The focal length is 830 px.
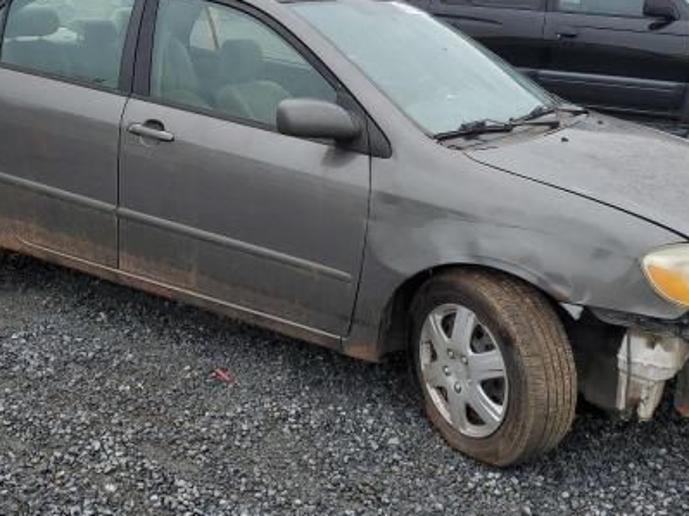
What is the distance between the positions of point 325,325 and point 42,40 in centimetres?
192

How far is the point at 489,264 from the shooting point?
2752 millimetres

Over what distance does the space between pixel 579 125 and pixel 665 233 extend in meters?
1.06

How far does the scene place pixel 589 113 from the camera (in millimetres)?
3908

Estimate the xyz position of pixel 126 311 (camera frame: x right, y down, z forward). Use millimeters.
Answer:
(-1073, 262, 4073)

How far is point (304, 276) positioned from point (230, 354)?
28.5 inches

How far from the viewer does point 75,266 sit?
12.5 ft

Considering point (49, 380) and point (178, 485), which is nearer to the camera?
point (178, 485)

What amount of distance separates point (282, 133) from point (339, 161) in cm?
24

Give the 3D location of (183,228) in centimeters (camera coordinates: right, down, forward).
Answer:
(-66, -12, 338)

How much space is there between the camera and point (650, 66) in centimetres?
677

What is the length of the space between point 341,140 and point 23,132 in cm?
162

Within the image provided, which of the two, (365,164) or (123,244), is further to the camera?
(123,244)

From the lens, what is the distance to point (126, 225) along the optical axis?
3.54 metres

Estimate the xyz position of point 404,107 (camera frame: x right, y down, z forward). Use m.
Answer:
(0.23, -0.57, 3.09)

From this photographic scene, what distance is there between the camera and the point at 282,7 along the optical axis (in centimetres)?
327

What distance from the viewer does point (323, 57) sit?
10.3 ft

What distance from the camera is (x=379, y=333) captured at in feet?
10.1

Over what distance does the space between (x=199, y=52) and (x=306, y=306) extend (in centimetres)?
115

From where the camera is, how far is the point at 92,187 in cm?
358
